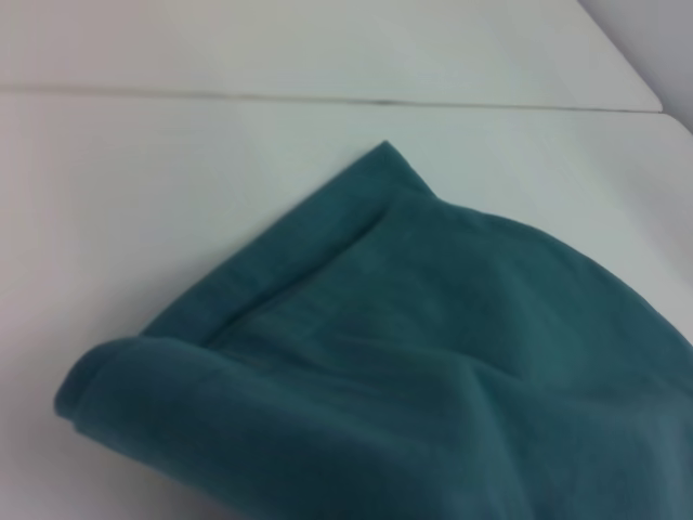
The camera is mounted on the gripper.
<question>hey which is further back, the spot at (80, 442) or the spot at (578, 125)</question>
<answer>The spot at (578, 125), I'd say.</answer>
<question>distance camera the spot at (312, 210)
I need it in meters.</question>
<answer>I'd estimate 0.323 m.</answer>
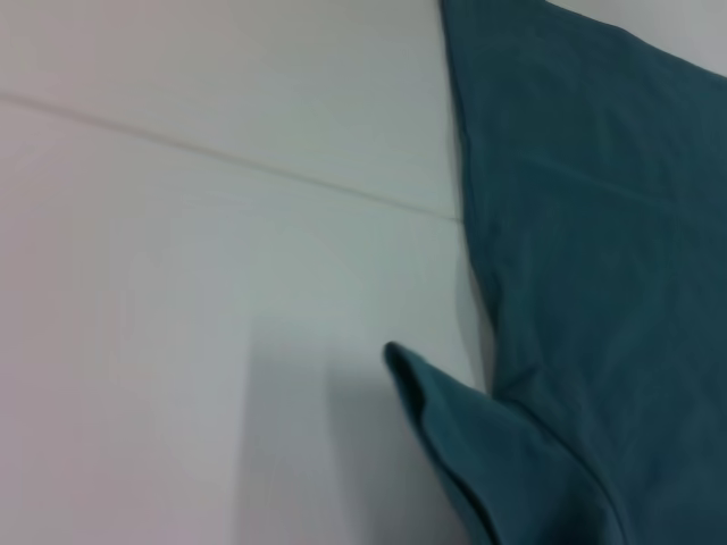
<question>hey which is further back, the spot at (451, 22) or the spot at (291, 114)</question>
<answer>The spot at (451, 22), I'd say.</answer>
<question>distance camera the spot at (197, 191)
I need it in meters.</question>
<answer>I'd estimate 0.296 m.</answer>
